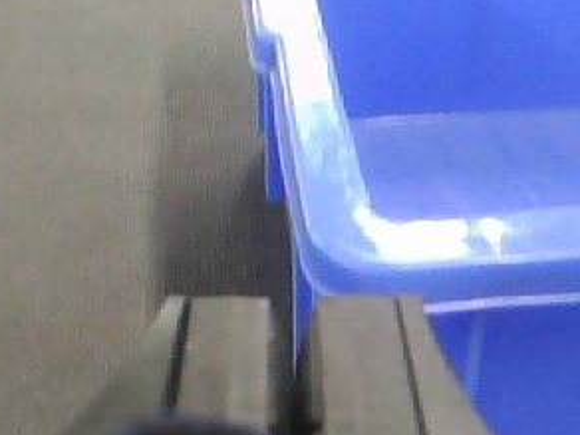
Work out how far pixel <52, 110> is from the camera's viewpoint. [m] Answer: approximately 0.605 m
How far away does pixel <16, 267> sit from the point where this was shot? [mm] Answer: approximately 480 mm
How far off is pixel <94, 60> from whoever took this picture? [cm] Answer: approximately 65.8 cm
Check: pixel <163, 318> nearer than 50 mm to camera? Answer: nope
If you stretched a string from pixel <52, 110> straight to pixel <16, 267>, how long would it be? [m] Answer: approximately 0.155 m
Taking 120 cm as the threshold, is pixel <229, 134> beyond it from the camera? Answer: nope
